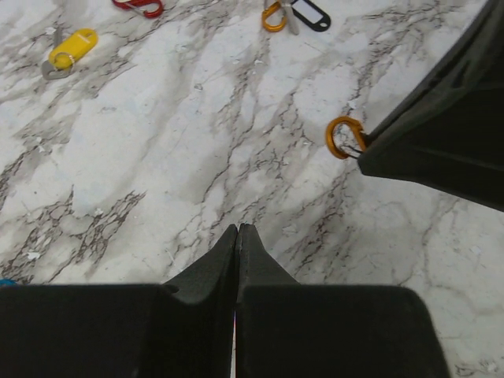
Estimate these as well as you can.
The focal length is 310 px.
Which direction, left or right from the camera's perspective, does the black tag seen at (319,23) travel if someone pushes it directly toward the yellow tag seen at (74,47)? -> left
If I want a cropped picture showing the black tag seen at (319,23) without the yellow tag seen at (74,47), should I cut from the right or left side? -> left
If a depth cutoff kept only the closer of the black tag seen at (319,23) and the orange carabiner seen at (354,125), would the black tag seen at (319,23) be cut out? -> yes
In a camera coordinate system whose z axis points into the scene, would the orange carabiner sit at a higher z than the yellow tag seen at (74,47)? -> no
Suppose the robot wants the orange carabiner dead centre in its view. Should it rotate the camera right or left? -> right
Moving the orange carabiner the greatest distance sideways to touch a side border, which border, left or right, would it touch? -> left
